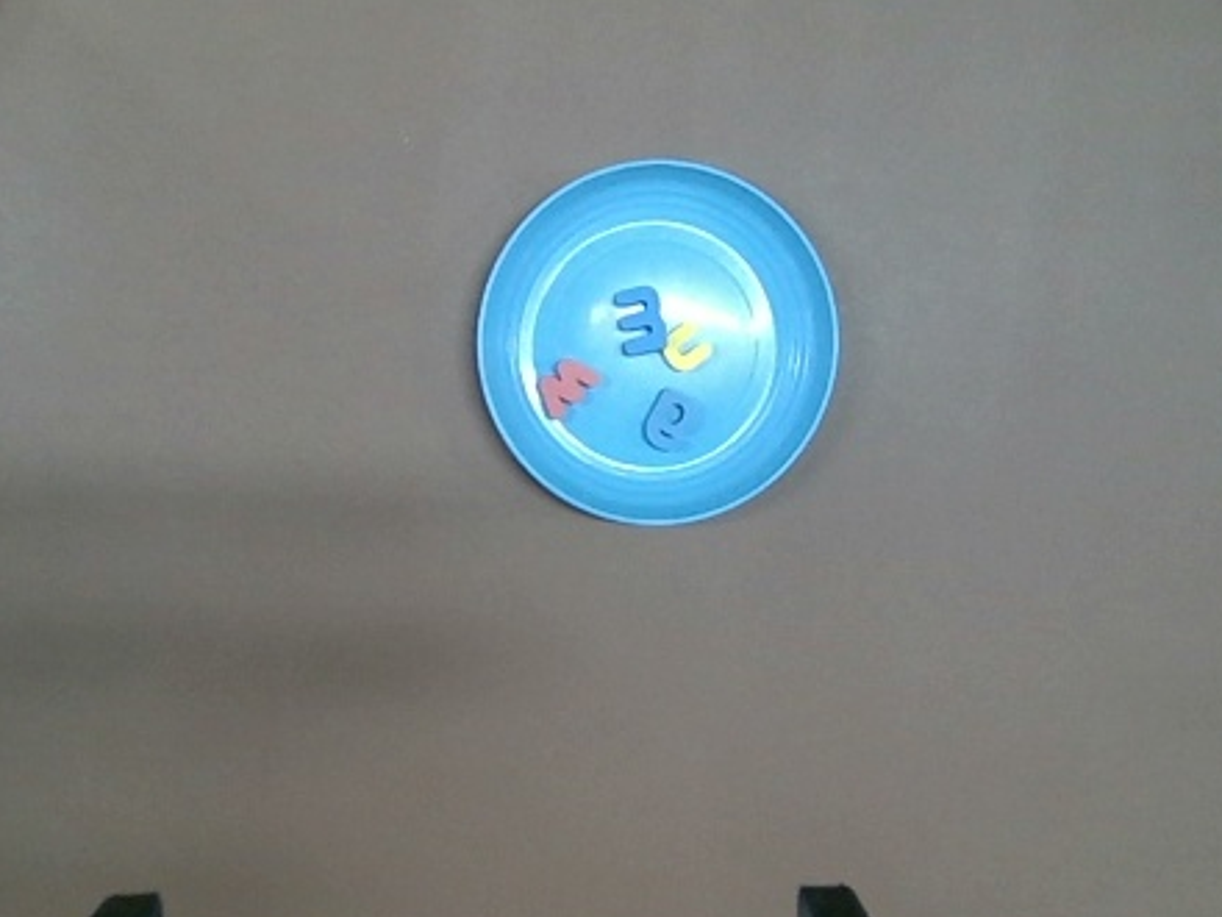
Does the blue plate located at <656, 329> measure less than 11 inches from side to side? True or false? true
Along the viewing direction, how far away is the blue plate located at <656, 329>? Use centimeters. 60 centimeters
